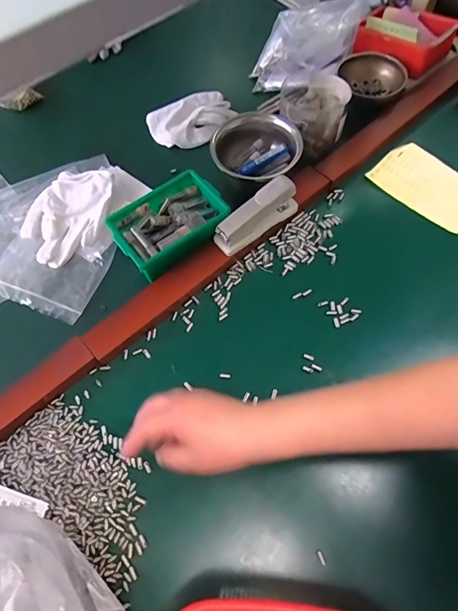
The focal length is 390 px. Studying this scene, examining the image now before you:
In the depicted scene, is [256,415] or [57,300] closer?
[256,415]

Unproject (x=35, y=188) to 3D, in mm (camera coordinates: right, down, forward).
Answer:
(-301, -181, 599)

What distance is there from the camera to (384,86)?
67.7 centimetres

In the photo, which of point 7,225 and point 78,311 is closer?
point 78,311

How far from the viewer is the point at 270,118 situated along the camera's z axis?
56.2 cm

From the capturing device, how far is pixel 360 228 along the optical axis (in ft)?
1.79

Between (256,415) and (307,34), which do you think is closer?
(256,415)

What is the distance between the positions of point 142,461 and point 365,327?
12.23 inches

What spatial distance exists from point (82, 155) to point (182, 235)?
0.54 meters

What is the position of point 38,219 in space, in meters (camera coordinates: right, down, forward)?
(-0.277, -0.125, 0.560)

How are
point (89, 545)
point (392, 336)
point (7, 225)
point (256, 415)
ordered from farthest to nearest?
point (7, 225) → point (392, 336) → point (89, 545) → point (256, 415)

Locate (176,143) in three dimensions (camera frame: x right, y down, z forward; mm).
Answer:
(-85, -263, 626)

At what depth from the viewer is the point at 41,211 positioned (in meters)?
0.56

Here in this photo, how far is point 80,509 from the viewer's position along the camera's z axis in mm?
402

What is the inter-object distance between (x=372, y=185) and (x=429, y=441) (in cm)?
40.3

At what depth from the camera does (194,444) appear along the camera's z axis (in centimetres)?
32.8

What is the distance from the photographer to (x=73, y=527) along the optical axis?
1.301ft

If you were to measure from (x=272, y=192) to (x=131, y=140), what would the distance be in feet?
1.80

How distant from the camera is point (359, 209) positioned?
564mm

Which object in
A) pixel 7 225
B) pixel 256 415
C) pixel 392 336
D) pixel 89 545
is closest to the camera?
pixel 256 415

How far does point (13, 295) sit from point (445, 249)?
1.912 ft

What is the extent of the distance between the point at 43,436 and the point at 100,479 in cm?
8.5

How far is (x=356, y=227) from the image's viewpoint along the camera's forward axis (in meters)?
0.55
